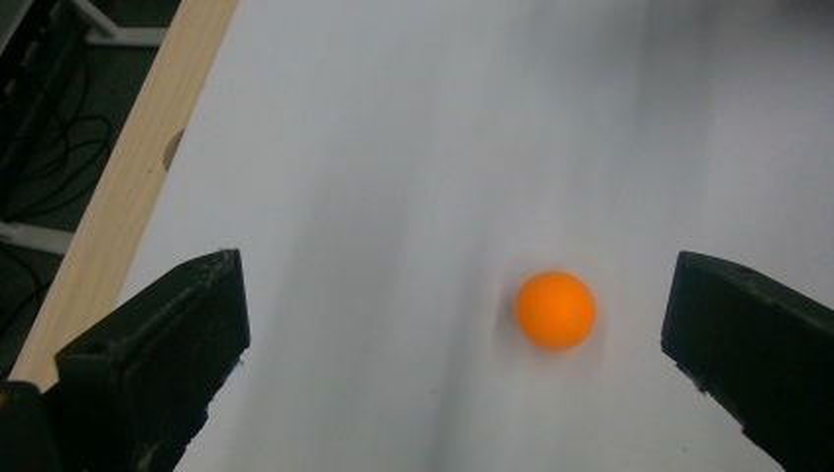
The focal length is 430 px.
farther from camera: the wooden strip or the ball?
the wooden strip
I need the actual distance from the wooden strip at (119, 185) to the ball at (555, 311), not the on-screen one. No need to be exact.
383mm
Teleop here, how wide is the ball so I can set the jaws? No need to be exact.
39mm
